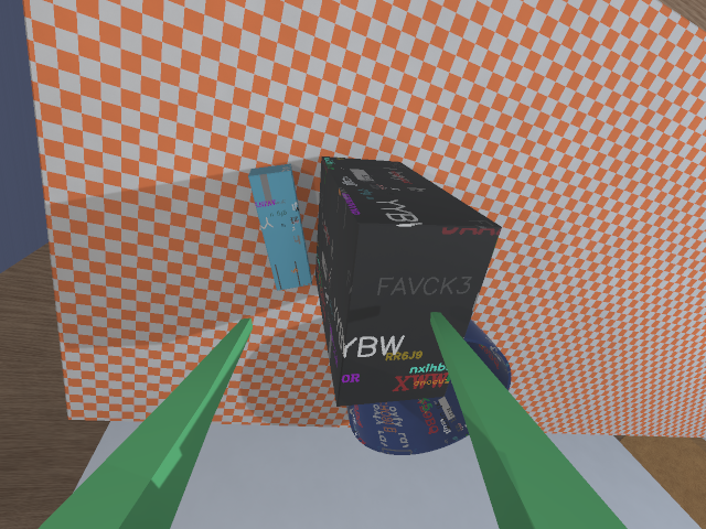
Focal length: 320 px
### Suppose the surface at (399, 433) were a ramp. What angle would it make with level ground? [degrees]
88°

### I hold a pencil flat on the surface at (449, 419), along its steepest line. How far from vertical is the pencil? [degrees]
2°

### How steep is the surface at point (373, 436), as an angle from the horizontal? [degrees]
89°

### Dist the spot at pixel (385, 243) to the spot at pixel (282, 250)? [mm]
167 millimetres

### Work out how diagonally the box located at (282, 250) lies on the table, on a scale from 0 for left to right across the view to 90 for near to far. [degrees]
85°

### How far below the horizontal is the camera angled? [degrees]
59°

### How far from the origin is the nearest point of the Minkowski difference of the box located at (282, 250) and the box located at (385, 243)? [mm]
6 millimetres

